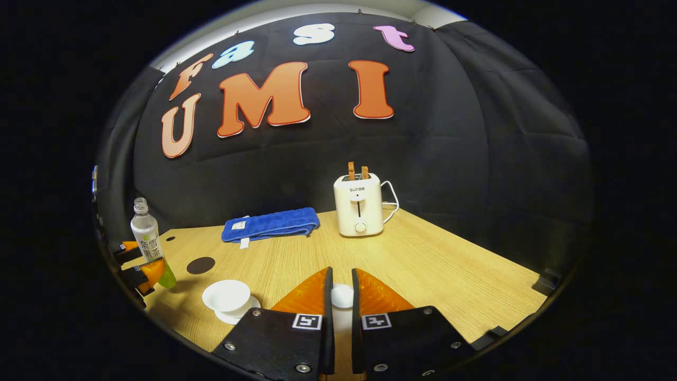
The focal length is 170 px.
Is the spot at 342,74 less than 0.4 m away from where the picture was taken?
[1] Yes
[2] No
[2] No
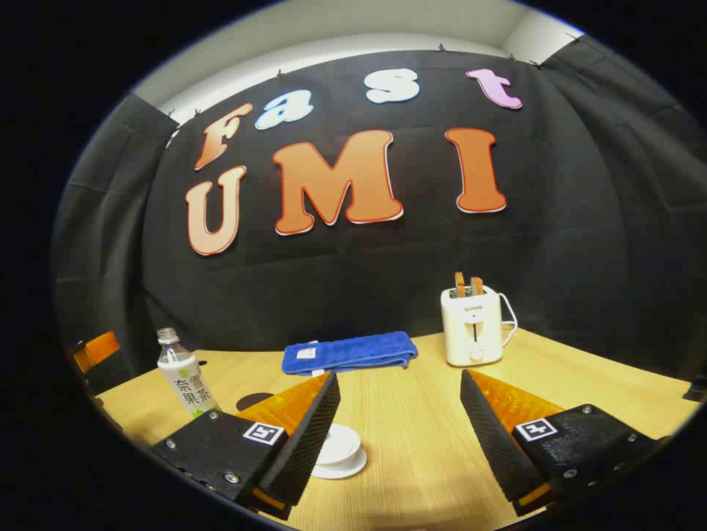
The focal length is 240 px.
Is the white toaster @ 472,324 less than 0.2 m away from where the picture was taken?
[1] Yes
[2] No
[2] No
